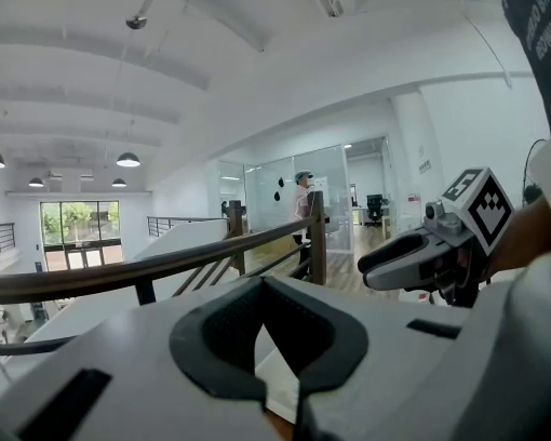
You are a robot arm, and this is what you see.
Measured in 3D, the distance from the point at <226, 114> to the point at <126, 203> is 572 cm.
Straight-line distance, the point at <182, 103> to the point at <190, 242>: 348 cm.
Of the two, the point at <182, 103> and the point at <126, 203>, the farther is the point at <126, 203>.
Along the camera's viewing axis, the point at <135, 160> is 270 cm out.
